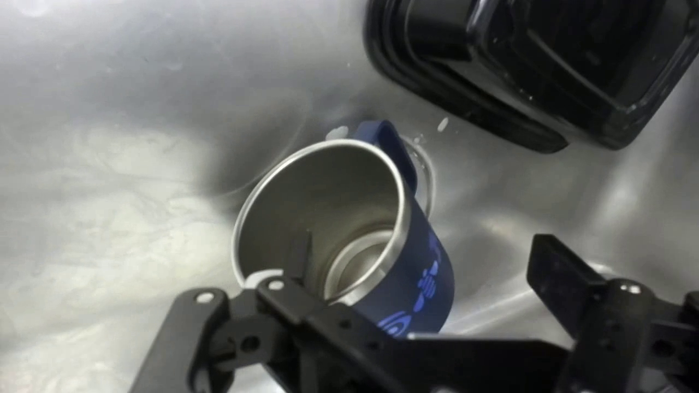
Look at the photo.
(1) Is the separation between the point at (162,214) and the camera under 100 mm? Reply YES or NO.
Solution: NO
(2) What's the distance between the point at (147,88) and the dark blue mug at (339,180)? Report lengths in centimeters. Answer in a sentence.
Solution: The vector from the point at (147,88) to the dark blue mug at (339,180) has a length of 9.6 cm.
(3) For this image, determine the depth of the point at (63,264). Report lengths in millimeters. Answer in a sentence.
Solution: The distance from the camera to the point at (63,264) is 186 mm.
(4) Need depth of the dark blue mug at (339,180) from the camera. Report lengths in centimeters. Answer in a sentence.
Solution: Seen from the camera, the dark blue mug at (339,180) lies at a depth of 20.8 cm.
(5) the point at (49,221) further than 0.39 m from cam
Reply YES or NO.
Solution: NO
